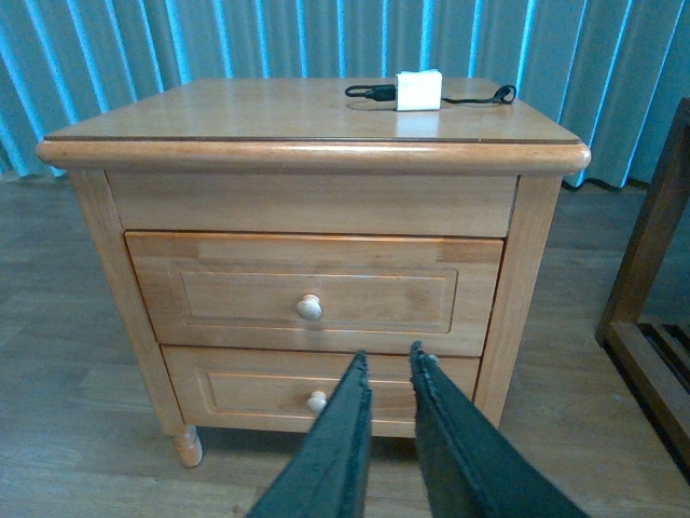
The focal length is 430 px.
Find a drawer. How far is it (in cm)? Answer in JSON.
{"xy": [219, 290], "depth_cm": 44.9}
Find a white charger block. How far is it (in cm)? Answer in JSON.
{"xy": [417, 94], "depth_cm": 45.4}
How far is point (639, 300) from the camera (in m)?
0.815
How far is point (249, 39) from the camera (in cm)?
138.7
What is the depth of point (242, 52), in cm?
141.1
